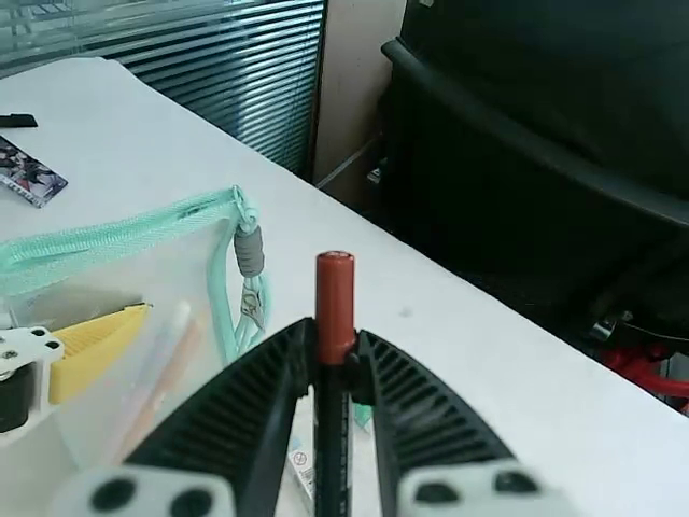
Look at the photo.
- Which of the red-capped pen near (335, 289) and the spot at (478, 389) is the camera farther from? Return JSON.
- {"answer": "spot at (478, 389)"}
- Using depth, how far is the spot at (346, 293) from the red-capped pen near (335, 289)? (in mm) Return JSON.
- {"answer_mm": 3}
- Which is closer to the camera if you compare the spot at (18, 372) and the spot at (564, 391)? Return JSON.
- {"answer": "spot at (18, 372)"}
- At what distance from the camera does the spot at (562, 391) appear? (in mm) Return JSON.
- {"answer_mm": 504}
- How far is the spot at (209, 176) from where the picture was taken? (in mm) Return JSON.
- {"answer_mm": 583}
- Give the depth of the spot at (346, 293) relative to the camera. (in mm) Return JSON.
- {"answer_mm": 128}
- How far is the spot at (641, 67) from where the picture was taken? (in mm) Return JSON.
- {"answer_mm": 475}
